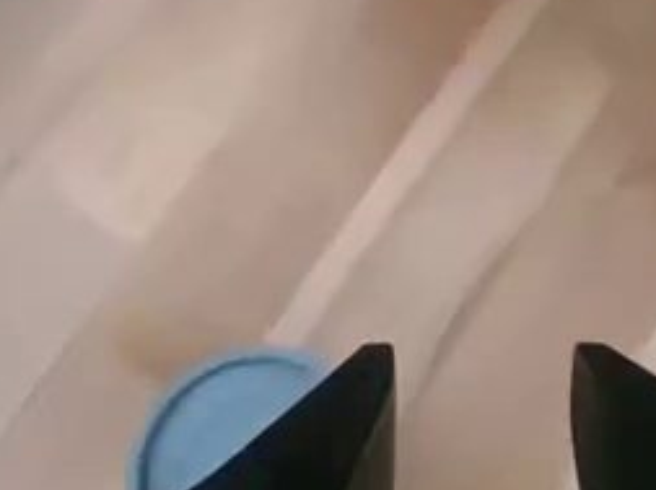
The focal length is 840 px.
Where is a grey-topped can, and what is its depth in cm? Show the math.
Position in the image: (226, 423)
Edge pixels: (130, 484), (289, 351)
Size in the image = sqrt((289 - 130)**2 + (484 - 351)**2) = 207 px
Physical size ~ 5.3 cm
Depth = focal length * physical size / size in the image = 840 * 5.3 / 207 = 21.5 cm
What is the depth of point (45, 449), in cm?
23.4
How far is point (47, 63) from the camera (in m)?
0.264
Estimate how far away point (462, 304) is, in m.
0.247
